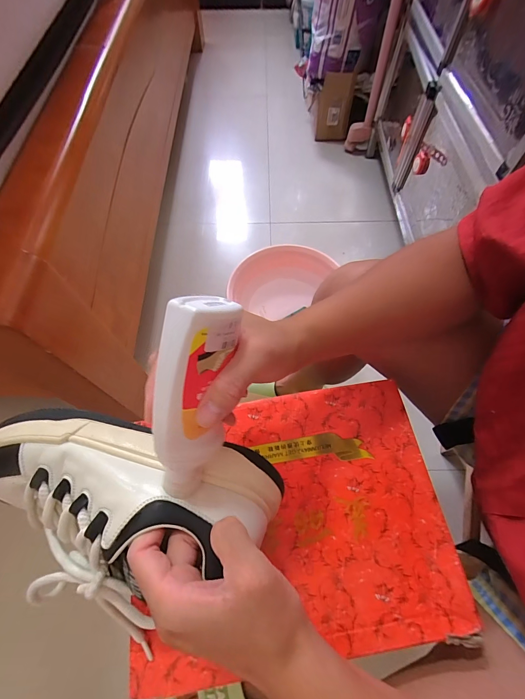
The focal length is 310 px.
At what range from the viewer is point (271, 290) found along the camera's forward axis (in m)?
0.926

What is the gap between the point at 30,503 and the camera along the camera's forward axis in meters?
0.241

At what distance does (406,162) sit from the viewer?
89.2cm

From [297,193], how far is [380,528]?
1.406m

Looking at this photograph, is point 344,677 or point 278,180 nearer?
point 344,677

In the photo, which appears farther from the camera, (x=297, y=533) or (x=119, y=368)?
(x=119, y=368)

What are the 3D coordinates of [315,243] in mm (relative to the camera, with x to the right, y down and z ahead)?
(193, -383, 1164)

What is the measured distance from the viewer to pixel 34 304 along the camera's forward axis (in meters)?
0.414

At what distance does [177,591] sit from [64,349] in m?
0.406

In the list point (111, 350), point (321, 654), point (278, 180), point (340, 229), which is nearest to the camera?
point (321, 654)

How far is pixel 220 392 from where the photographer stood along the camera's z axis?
17.8 cm

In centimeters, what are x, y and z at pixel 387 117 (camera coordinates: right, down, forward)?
(44.6, -83.0, 116.0)

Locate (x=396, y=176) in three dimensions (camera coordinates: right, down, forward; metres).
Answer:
(0.390, -0.501, 0.935)

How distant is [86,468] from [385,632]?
0.272 m

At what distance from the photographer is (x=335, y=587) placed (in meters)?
0.265

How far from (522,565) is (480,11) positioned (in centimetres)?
83.9

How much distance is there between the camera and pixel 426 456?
0.731 metres

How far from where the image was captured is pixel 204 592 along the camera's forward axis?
6.55 inches

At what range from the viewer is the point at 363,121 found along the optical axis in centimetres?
117.7

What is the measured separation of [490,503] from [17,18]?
3.343ft

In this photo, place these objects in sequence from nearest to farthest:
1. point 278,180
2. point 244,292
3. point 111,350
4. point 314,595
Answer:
point 314,595, point 111,350, point 244,292, point 278,180

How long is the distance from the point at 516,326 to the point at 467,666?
11.12 inches

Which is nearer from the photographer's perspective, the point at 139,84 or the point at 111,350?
the point at 111,350
